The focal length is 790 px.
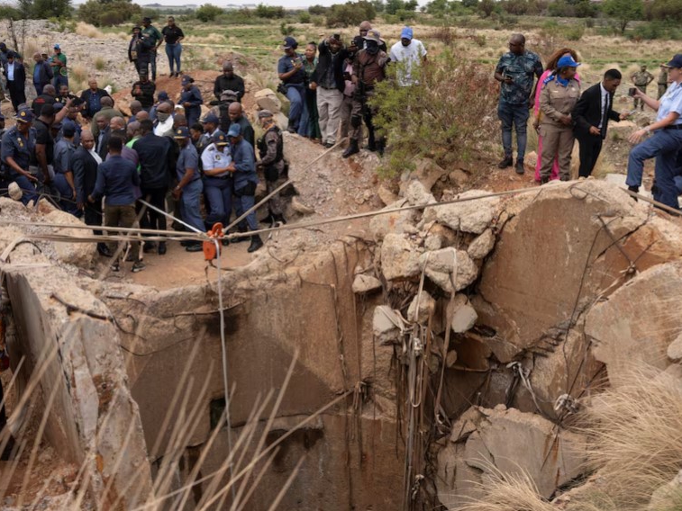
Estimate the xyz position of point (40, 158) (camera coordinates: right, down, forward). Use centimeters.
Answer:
(-384, -124, 1013)

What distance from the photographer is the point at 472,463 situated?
798 cm

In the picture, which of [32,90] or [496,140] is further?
[32,90]

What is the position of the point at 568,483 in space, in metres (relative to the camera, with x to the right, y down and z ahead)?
(1.93, 1.93, 6.60)

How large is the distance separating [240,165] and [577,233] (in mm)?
4714

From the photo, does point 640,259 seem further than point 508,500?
Yes

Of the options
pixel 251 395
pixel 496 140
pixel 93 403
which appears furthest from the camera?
pixel 496 140

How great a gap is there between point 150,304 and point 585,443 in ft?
14.1

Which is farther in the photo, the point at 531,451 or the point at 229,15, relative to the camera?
the point at 229,15

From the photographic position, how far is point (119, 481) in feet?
14.4

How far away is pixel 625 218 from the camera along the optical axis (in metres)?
6.52

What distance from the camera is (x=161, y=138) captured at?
9.60 metres

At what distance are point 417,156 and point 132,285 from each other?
3.93 metres

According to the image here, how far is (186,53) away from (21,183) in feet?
45.8

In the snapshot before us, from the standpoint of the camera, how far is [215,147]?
1005 centimetres

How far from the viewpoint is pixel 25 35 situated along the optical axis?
87.6 feet

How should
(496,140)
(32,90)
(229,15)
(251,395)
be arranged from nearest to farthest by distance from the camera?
(251,395) < (496,140) < (32,90) < (229,15)

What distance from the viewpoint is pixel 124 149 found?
9.38 metres

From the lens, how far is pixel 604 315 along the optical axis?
6385mm

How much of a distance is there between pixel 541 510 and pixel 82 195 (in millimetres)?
6784

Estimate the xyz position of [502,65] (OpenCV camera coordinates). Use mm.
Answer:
(1906, -2252, 9244)

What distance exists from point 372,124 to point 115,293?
15.4 ft

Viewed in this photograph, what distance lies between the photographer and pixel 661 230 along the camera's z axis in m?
6.35
